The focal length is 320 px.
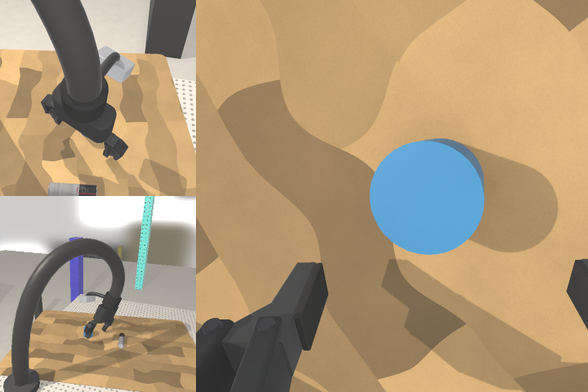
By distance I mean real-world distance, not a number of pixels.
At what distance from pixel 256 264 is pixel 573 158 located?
0.494 feet

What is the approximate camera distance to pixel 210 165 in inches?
6.27

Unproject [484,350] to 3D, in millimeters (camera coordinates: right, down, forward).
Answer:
(41, 69, 140)

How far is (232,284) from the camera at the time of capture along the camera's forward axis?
170 millimetres

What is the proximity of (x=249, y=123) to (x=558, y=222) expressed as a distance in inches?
5.45

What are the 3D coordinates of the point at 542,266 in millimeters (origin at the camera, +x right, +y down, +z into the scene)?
(61, 29, 125)

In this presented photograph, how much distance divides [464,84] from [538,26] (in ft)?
0.104

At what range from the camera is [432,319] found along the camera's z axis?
144 mm

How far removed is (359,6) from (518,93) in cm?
7.0

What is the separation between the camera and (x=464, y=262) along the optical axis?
0.440 feet

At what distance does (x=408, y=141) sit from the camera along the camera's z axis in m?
0.131

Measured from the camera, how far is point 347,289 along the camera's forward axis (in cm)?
15.2

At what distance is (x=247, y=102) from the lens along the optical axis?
0.483 feet

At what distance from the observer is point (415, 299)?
0.144 metres

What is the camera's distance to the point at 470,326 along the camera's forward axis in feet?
0.457

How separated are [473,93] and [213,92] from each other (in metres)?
0.116

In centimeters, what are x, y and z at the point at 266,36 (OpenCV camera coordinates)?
(-5.2, -6.7, 13.9)
